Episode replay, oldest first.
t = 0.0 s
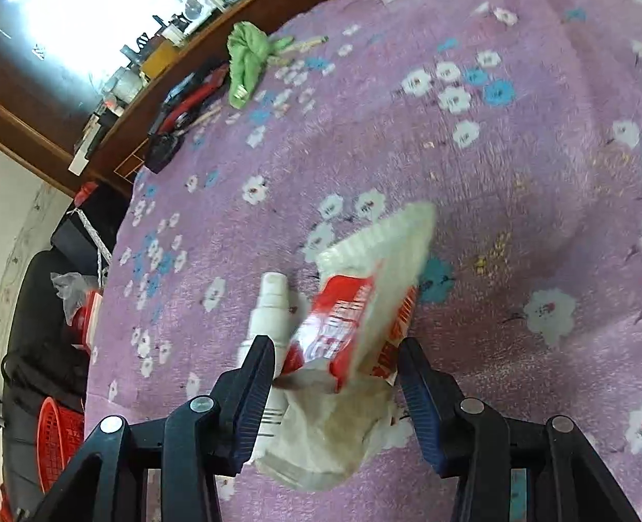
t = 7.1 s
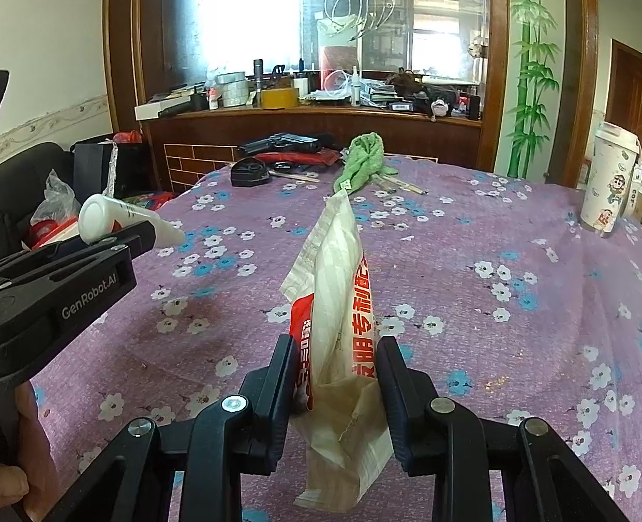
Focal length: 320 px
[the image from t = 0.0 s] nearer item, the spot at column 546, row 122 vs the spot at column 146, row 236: The spot at column 546, row 122.
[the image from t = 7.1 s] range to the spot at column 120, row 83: 106.4 centimetres.
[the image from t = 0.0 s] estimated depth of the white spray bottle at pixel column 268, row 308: 16.0 centimetres.
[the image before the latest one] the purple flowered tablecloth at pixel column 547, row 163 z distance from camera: 12.5 centimetres.
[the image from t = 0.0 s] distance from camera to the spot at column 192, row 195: 32.1 centimetres.
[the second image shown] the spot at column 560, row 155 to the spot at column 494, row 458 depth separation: 60.7 centimetres.
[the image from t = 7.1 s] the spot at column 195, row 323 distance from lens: 25.9 centimetres.
